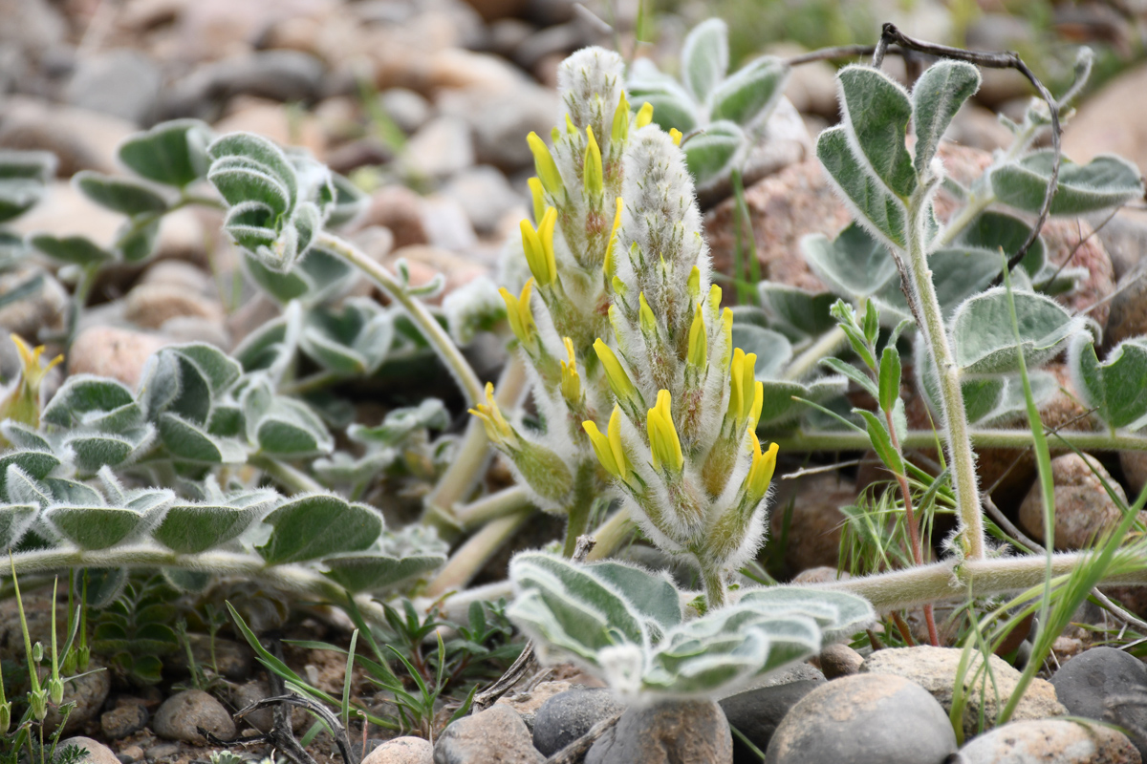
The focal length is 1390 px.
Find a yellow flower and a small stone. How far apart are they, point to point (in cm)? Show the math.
Yellow flower: at (664, 435), depth ≈ 32.1 cm
Small stone: at (945, 675), depth ≈ 33.5 cm
Gap in the image plane ≈ 9.0 cm
Depth gap = 33.5 - 32.1 = 1.4 cm
Straight-line distance = sqrt(gap in the image plane^2 + depth gap^2) = sqrt(9.0^2 + 1.4^2) = 9.1 cm
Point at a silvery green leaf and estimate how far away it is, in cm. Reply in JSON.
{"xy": [998, 336], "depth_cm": 37.7}
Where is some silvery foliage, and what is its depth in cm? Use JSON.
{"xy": [661, 631], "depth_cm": 32.5}
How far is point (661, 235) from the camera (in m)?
0.326
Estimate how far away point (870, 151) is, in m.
0.349
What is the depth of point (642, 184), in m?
0.327
